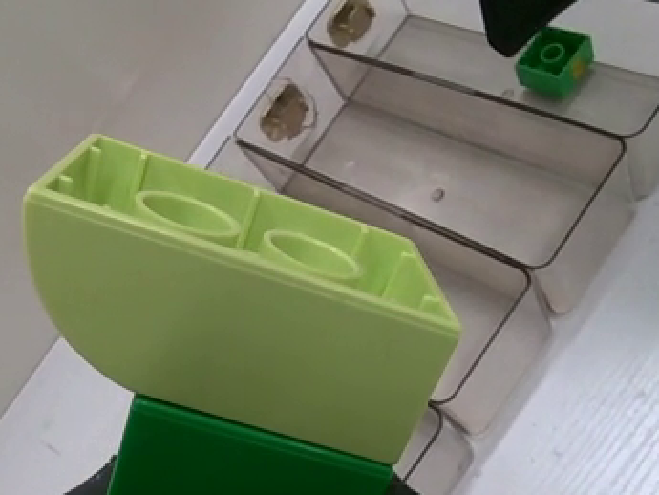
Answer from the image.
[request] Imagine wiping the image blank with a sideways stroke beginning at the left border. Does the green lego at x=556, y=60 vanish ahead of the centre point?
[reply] No.
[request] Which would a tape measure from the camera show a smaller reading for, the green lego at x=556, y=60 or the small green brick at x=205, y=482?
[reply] The small green brick.
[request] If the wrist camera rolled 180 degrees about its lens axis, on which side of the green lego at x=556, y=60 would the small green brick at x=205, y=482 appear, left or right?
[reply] Right.
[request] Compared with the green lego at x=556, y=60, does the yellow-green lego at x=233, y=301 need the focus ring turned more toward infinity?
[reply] No.
